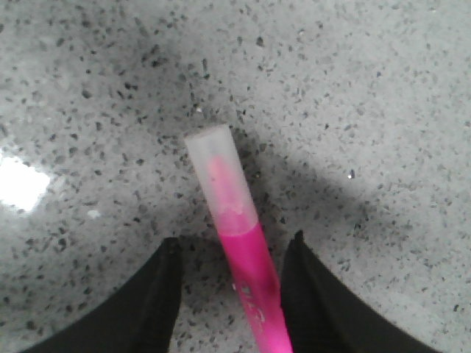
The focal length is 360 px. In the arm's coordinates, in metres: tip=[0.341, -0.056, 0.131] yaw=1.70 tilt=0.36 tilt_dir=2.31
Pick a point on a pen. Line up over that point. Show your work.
Pen: at (239, 254)
Going straight down, the gripper lands at: (228, 255)
Offset right in the picture ≈ 0.003 m
Offset up in the picture ≈ 0.001 m
Picture right, in the arm's axes = (cos(yaw), sin(yaw)) = (cos(1.70), sin(1.70)) = (-0.129, 0.992)
Picture up, in the arm's axes = (-sin(yaw), cos(yaw)) = (-0.992, -0.129)
Move = offset right · picture right + offset up · picture up = 0.003 · (-0.129, 0.992) + 0.001 · (-0.992, -0.129) = (-0.001, 0.003) m
New position = tip + move = (0.341, -0.056) + (-0.001, 0.003) = (0.340, -0.053) m
Length of the move = √((-0.001)² + 0.003²) = 0.003 m
Lined up to begin with (within 0.02 m)? 0.003 < 0.02, so yes
